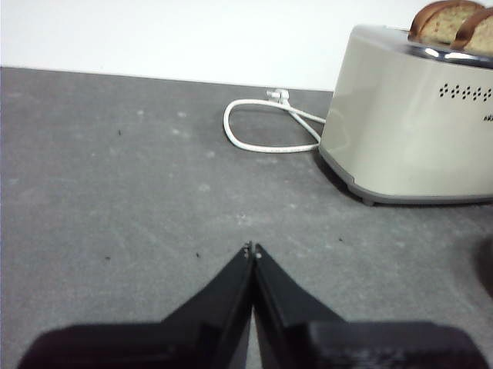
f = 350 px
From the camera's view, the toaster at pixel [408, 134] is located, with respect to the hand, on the right.
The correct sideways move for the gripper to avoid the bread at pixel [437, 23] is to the left.
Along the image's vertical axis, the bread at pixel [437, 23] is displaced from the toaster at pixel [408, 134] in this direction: up.
